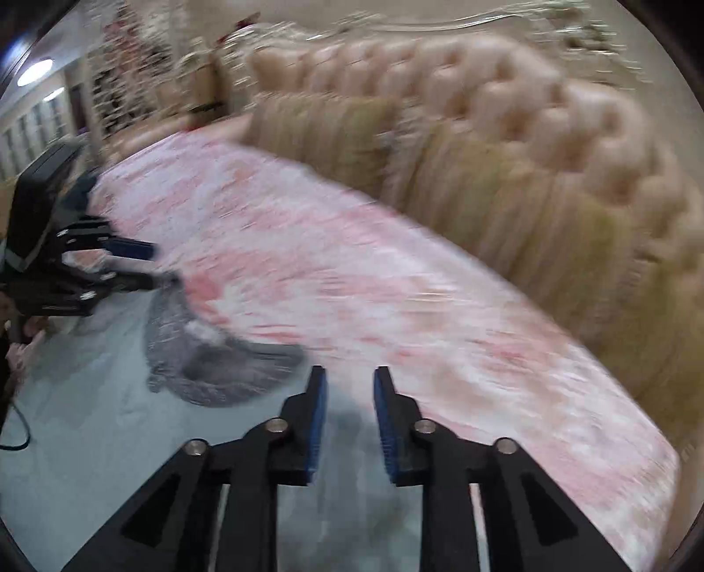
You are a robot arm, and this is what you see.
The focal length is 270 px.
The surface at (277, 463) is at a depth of 6.6cm.
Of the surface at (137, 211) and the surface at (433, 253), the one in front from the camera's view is the surface at (433, 253).
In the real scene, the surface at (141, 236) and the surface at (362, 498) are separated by 36.1cm, point to point.
